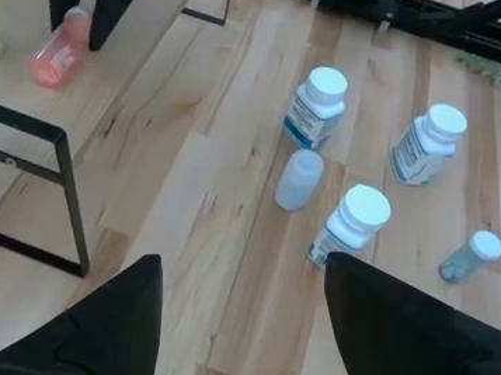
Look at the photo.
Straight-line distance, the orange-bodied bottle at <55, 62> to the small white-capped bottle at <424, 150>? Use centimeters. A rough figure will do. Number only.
36
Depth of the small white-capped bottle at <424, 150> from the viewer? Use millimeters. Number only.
463
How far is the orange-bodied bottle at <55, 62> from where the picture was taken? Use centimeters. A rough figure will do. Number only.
31
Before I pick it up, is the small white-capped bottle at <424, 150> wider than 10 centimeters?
No
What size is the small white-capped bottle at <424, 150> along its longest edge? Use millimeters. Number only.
93
